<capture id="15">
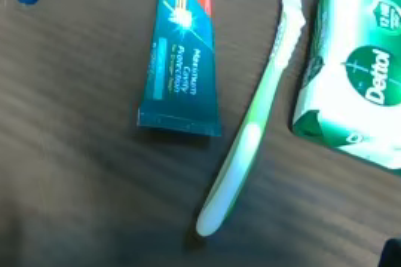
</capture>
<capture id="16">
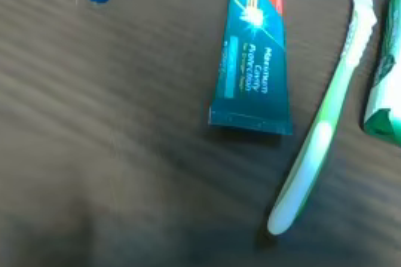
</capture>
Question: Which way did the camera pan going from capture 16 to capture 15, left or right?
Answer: right

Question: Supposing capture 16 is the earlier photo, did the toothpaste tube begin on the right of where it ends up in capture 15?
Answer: yes

